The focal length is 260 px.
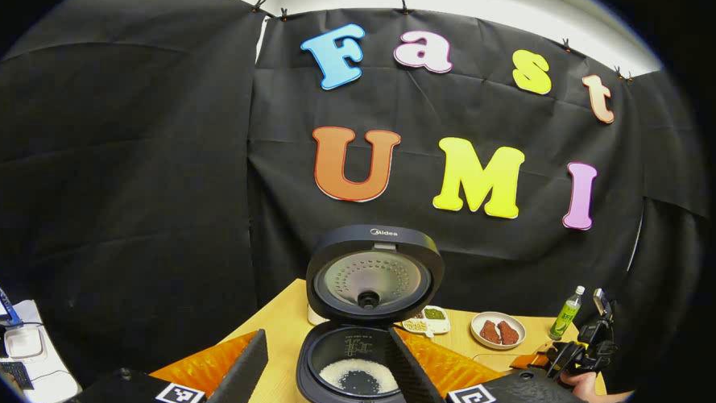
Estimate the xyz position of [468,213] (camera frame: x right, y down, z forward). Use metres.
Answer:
(0.394, 0.039, 0.857)

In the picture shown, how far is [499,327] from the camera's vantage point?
1.988 feet

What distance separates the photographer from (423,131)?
86.6 cm

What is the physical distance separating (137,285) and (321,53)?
116.6 centimetres

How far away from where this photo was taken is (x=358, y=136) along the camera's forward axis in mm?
903

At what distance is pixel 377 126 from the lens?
893 mm

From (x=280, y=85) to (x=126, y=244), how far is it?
85.4cm

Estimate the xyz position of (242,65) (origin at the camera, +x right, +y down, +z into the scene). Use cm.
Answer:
(-43.2, -62.1, 80.4)

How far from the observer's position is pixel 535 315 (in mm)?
772

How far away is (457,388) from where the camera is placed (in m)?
0.070

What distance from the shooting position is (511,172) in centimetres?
81.7

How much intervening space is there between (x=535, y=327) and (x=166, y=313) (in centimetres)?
126.9

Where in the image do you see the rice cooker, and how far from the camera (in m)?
(350, 371), 0.396 m

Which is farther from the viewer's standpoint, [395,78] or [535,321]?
[395,78]

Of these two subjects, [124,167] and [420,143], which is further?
[420,143]

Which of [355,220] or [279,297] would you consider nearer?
[279,297]

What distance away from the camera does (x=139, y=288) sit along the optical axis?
543 millimetres

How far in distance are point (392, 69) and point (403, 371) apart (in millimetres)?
1008
